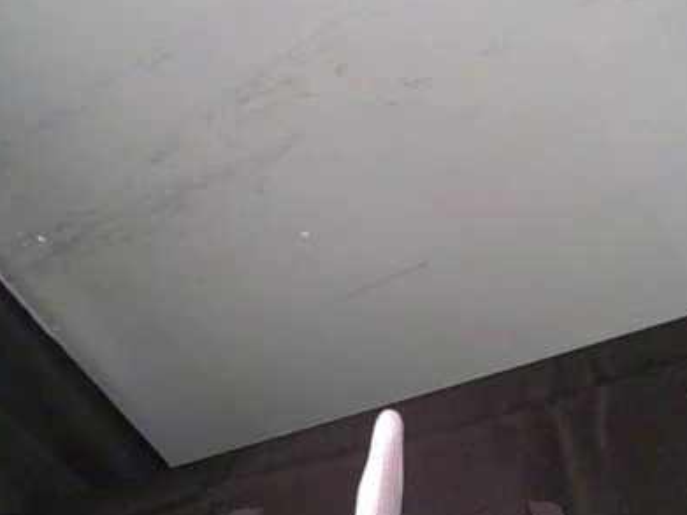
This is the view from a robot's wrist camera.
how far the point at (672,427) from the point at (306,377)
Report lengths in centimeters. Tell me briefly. Roughly 59.4 cm in a straight line.
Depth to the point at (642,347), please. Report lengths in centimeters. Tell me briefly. Somewhere near 39.1 cm.
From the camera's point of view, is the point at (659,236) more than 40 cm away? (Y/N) Y
